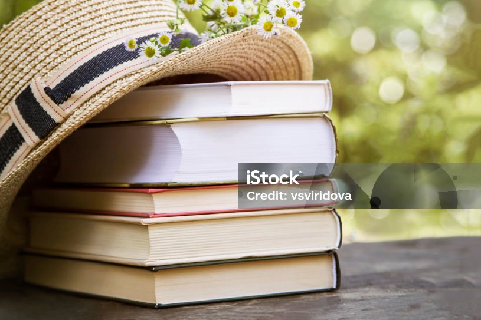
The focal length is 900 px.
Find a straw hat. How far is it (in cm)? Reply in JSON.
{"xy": [69, 94], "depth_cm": 59.3}
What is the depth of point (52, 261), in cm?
66.4
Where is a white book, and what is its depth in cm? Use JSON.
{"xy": [189, 148], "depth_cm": 58.2}
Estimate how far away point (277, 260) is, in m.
0.602
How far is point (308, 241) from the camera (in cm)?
60.9
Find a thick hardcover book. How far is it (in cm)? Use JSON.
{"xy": [188, 278], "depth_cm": 58.1}
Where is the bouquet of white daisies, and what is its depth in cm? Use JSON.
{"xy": [228, 1], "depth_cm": 63.9}
